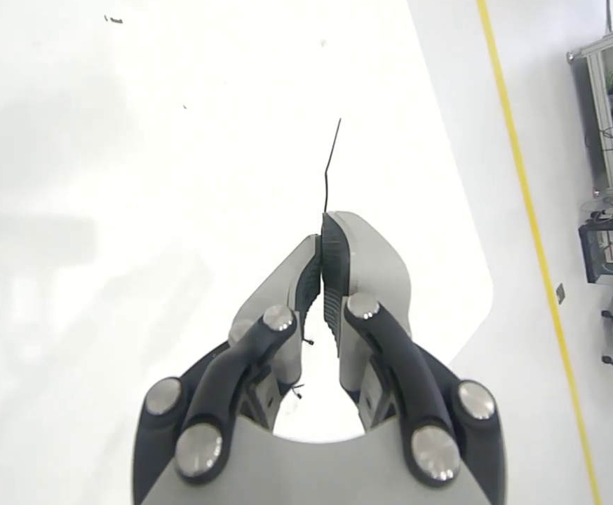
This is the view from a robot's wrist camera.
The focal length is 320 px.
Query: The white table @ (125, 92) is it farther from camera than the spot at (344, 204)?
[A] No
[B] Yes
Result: [A] No
